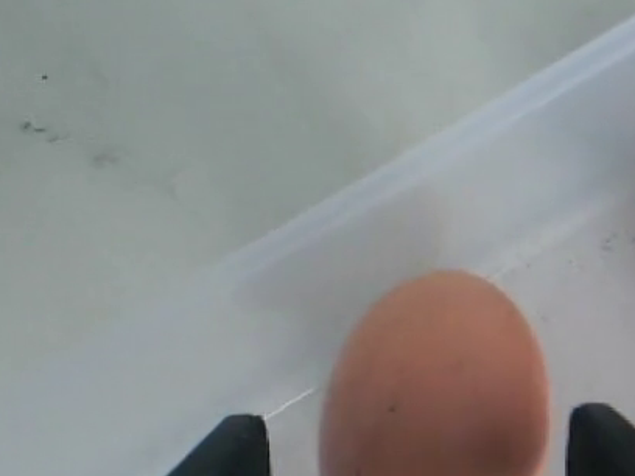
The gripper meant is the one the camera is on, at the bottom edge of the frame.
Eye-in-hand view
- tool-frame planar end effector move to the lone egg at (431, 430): 0.1in to the right; 0.2in up.
